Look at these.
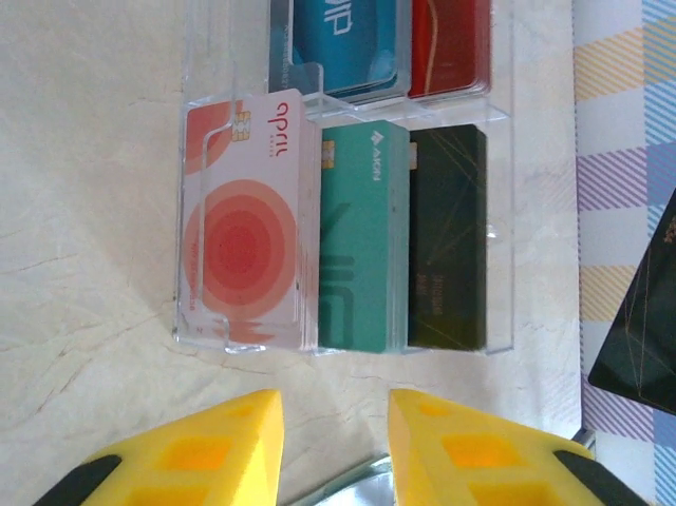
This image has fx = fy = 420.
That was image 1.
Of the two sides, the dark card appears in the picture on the right.
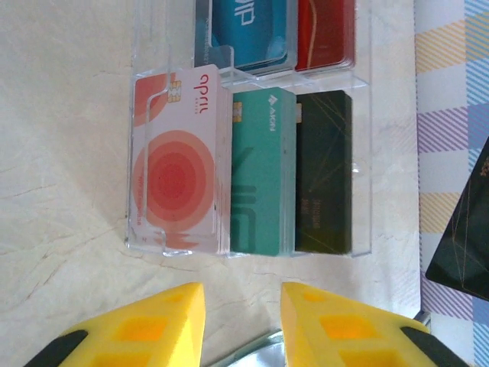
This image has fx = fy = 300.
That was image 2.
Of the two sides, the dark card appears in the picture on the right.
